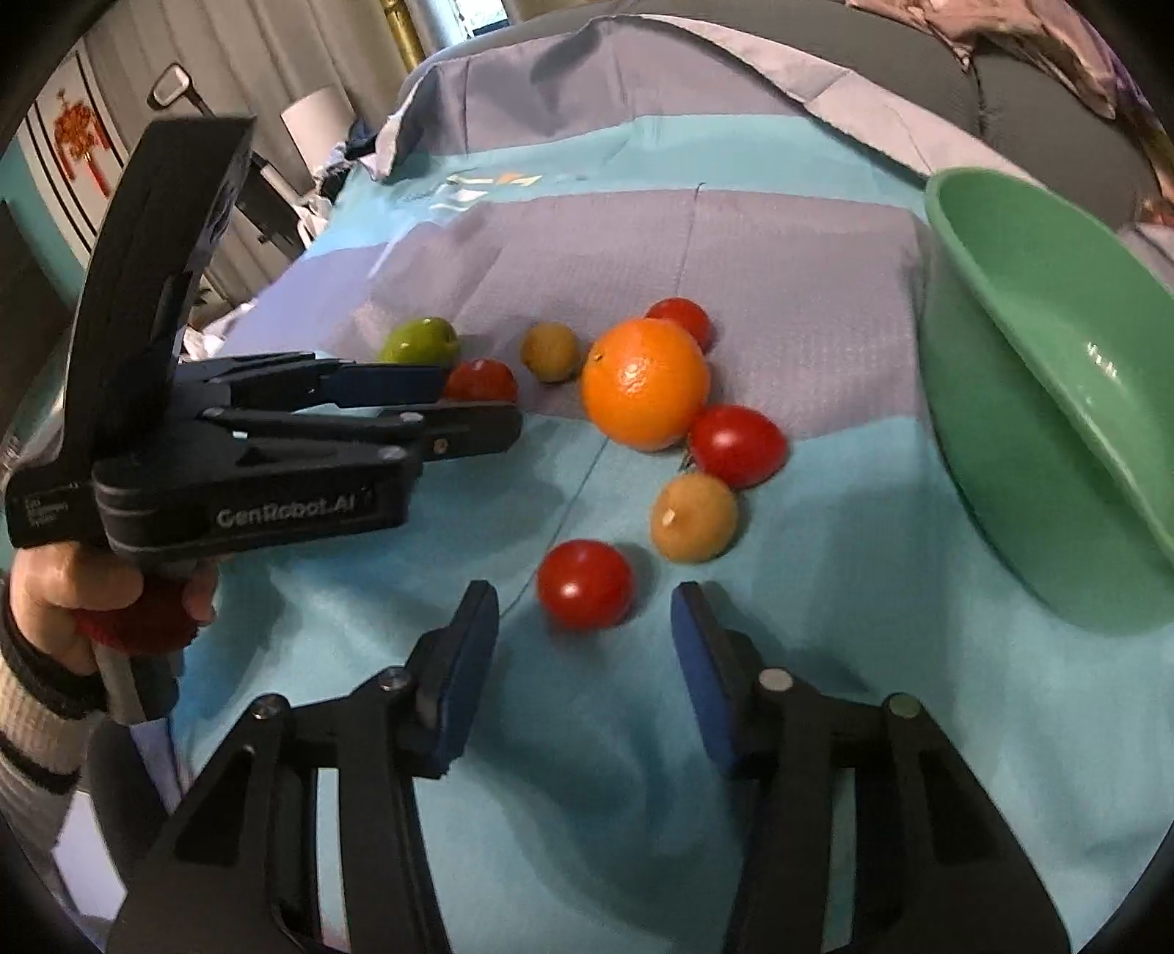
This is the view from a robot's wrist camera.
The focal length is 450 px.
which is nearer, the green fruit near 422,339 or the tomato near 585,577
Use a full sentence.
Comparing how far the green fruit near 422,339 and the tomato near 585,577 are from the camera, the nearer is the tomato.

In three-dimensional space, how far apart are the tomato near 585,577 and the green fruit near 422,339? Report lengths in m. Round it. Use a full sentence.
As the crow flies, the tomato near 585,577 to the green fruit near 422,339 is 0.15 metres.

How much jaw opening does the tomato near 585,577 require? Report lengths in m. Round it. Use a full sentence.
Measured across, the tomato near 585,577 comes to 0.03 metres.

